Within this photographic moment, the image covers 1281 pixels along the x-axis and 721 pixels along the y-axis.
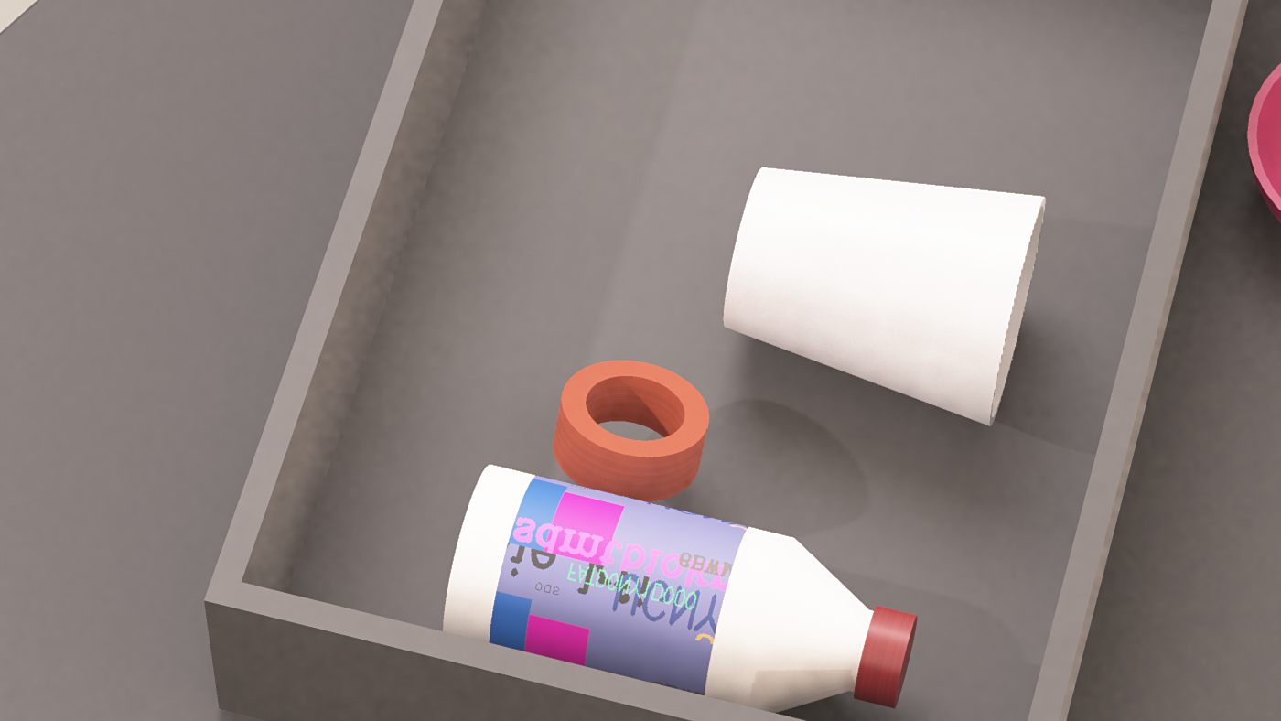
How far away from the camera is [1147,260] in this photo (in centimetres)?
163.8

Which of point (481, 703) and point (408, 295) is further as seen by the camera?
point (408, 295)

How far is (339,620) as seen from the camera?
1.57 meters

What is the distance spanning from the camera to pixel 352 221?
5.388ft

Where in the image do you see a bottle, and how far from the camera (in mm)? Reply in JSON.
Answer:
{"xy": [665, 597], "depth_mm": 1594}

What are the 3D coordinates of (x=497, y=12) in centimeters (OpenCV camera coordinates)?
(-4.9, -11.9, 176.9)

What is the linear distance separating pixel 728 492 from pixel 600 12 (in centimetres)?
19.1

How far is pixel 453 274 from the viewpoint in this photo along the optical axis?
1717 mm

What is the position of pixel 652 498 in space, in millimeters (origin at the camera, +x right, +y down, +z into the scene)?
(4, 44, 1638)

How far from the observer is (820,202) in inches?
65.10

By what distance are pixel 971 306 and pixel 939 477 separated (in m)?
0.07

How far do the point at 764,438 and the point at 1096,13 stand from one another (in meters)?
0.20

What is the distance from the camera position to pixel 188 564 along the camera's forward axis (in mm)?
1665

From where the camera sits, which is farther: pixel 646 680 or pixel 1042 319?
pixel 1042 319

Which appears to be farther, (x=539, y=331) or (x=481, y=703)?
(x=539, y=331)

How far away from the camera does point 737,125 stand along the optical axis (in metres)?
1.75

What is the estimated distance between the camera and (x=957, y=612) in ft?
5.43

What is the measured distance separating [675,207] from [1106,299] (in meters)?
0.15
